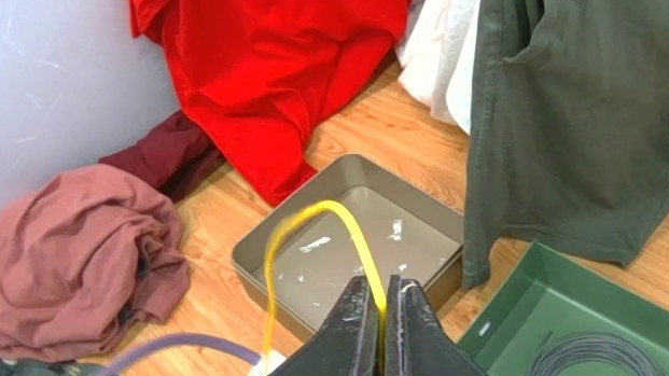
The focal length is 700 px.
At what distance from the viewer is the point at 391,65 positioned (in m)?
0.93

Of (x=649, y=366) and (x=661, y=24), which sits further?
(x=649, y=366)

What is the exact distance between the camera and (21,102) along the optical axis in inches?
29.96

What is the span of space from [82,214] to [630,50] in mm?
553

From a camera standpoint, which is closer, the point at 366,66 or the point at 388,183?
the point at 388,183

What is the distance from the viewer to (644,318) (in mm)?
593

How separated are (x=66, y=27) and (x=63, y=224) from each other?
0.688ft

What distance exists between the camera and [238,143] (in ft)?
2.71

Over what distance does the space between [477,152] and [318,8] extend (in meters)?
0.37

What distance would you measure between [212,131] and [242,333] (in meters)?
0.25

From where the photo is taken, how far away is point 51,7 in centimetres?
74.0

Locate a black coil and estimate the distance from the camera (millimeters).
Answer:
(597, 367), 602 millimeters

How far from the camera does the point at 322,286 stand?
2.359 ft

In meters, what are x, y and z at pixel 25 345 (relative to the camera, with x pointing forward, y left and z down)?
(0.724, 0.315, 0.162)

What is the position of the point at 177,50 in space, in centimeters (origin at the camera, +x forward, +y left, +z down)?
(81.4, 17.8, -15.7)

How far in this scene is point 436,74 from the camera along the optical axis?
2.289 feet

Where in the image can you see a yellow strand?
(361,245)

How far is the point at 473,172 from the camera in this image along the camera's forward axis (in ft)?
1.88

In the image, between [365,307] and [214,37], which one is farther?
[214,37]
